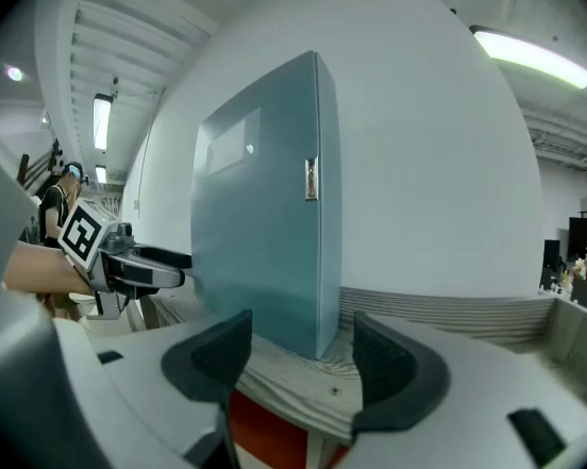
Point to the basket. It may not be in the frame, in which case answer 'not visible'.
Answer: not visible
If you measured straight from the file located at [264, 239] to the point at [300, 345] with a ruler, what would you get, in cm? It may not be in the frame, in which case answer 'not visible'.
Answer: 10.7 cm
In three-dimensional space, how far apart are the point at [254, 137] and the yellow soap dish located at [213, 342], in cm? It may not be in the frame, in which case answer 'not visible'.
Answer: not visible
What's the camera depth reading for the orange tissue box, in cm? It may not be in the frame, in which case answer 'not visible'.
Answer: not visible
